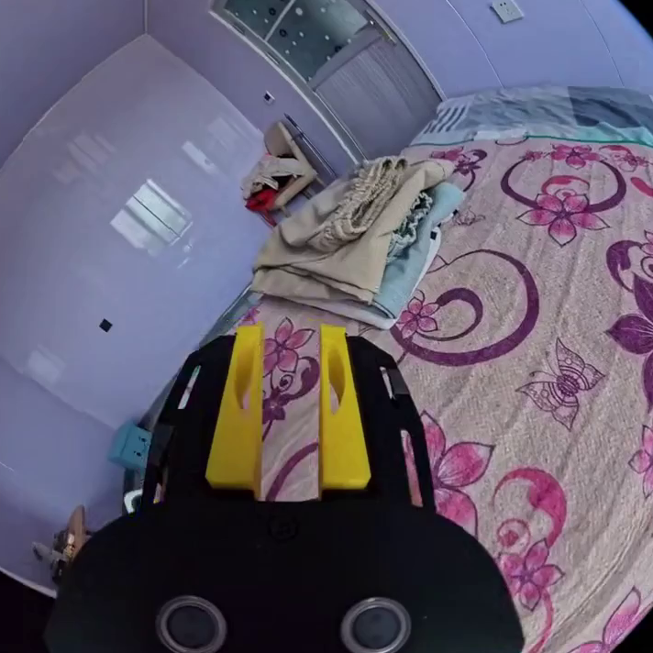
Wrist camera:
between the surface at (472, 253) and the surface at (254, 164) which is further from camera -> the surface at (254, 164)
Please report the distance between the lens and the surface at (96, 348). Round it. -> 5 feet
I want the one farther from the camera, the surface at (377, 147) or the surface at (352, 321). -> the surface at (377, 147)
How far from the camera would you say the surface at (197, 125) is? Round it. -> 5 feet
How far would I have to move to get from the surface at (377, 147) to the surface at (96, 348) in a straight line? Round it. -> 8 feet
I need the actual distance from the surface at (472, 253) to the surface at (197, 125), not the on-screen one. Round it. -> 7 feet
